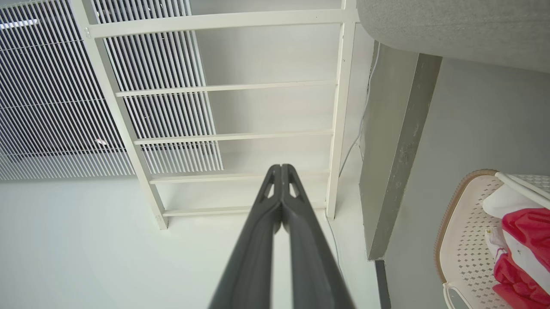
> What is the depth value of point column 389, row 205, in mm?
The camera is 844 millimetres from point column 389, row 205.
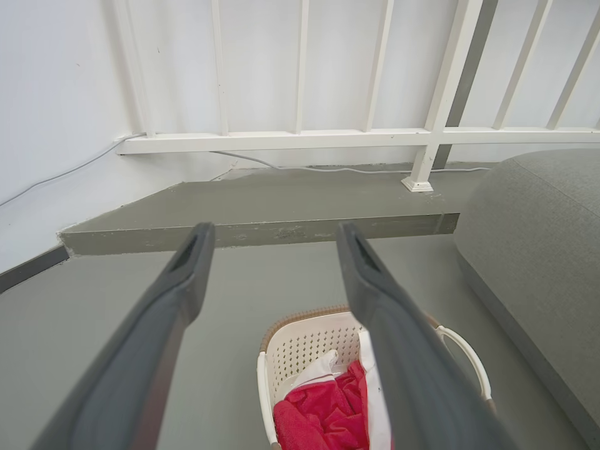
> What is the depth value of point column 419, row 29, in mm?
The camera is 943 millimetres from point column 419, row 29.
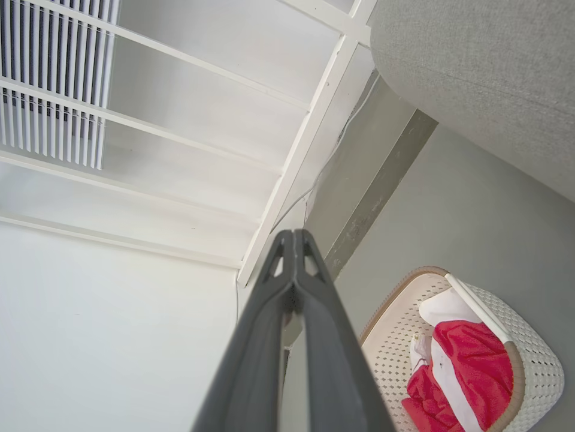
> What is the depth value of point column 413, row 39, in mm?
The camera is 296 millimetres from point column 413, row 39.
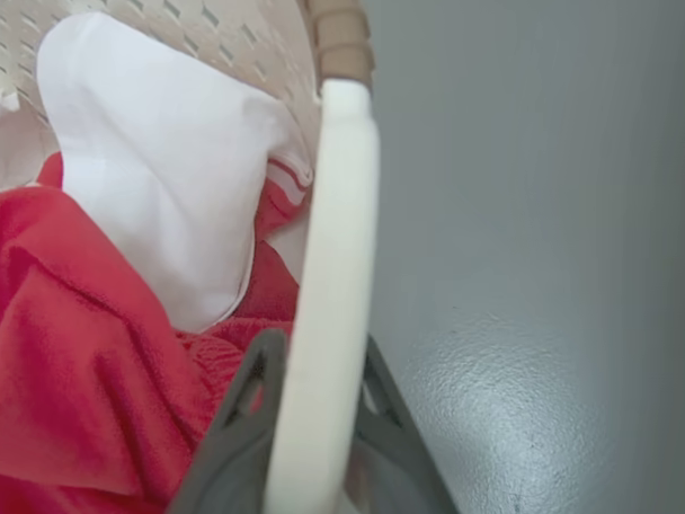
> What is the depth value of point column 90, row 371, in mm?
The camera is 136 millimetres from point column 90, row 371.
